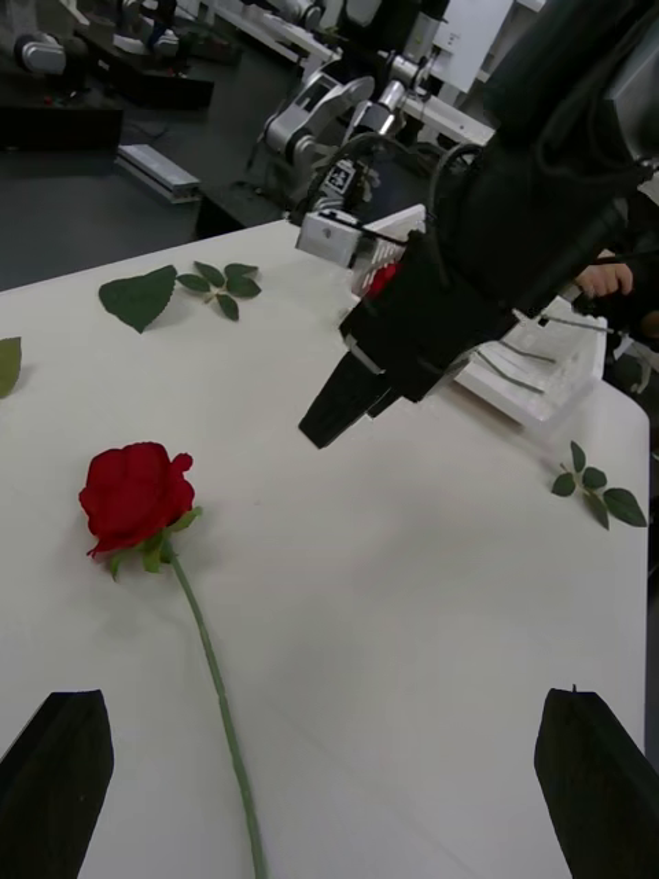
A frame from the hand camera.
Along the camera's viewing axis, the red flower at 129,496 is 0.360 metres out.
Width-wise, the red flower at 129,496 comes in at 0.073 metres.
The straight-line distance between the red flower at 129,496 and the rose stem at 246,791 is 0.195 metres.
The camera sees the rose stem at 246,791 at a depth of 0.315 metres.
